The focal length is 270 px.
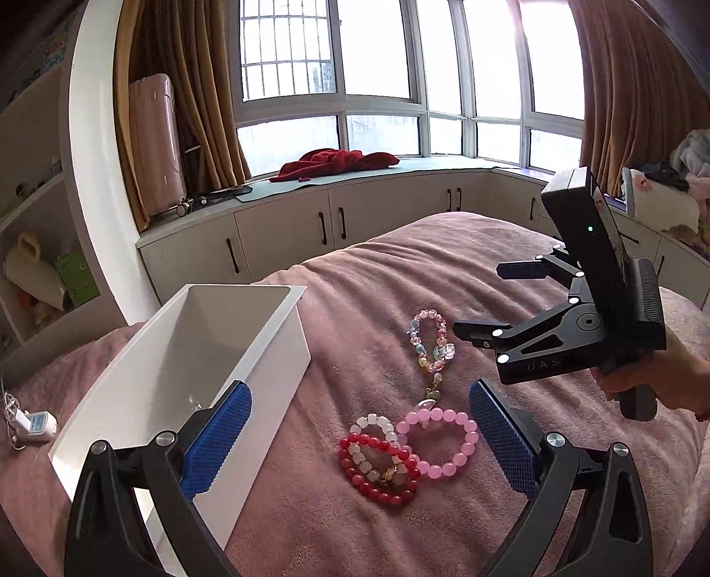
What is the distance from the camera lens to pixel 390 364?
297 mm

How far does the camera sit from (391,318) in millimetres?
357

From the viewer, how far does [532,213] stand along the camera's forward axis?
1.221 m

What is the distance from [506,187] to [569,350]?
1.557 meters

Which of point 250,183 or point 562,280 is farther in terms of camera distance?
point 250,183

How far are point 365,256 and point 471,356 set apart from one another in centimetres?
29.8

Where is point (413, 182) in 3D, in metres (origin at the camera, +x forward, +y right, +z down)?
(1.119, 0.250, -0.556)

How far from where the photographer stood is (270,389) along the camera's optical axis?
0.225 meters

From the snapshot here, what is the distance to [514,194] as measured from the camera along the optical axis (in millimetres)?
1264

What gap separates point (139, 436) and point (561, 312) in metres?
0.415

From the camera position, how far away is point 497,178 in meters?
1.314

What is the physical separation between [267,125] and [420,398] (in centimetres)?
155.7

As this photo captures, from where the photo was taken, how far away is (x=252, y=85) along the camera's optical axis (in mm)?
1027

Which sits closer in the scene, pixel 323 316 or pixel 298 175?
pixel 323 316

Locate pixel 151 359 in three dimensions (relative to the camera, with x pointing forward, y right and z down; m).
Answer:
(0.242, -0.236, 0.060)

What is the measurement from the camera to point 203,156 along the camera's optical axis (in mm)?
913

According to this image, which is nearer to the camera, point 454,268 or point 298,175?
point 454,268
